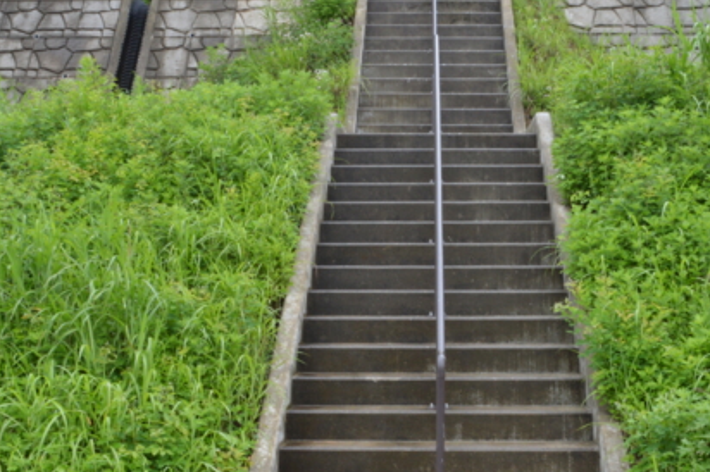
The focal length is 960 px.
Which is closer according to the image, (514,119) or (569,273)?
(569,273)

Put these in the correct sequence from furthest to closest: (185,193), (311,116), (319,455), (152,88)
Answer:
(152,88) > (311,116) > (185,193) > (319,455)

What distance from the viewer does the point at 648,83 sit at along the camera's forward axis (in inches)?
290

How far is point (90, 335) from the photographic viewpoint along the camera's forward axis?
511 centimetres

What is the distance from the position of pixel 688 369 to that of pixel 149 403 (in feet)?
8.61

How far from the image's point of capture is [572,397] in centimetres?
542

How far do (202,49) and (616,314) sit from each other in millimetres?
7574

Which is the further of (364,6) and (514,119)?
(364,6)

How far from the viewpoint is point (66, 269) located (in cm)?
556

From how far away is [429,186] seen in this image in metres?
7.65

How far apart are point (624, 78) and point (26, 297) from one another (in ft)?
15.5

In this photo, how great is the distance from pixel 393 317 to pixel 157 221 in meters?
1.61

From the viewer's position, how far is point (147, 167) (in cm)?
691

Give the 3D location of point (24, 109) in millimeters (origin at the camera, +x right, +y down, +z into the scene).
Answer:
(-2707, -1052, 8109)

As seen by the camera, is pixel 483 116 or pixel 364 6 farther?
pixel 364 6

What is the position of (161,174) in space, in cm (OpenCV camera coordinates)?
(-135, -43, 683)

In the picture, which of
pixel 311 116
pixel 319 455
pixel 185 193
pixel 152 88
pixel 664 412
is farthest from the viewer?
pixel 152 88

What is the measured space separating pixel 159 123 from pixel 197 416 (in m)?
3.26

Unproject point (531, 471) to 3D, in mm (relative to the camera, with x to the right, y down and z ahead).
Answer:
(929, 1231, 5020)

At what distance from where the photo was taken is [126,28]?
458 inches

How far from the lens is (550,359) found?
5707 millimetres

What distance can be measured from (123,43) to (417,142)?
15.6ft

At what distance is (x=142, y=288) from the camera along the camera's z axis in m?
5.42
